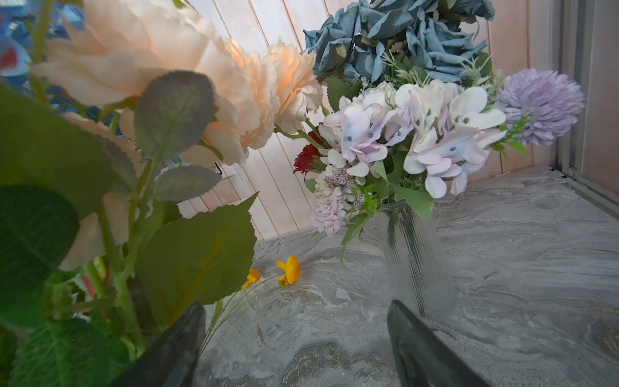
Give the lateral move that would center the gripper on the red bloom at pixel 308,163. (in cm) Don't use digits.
Right by two centimetres
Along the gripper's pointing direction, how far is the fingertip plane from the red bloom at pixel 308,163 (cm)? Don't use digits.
Twenty centimetres
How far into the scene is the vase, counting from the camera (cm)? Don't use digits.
Thirty centimetres
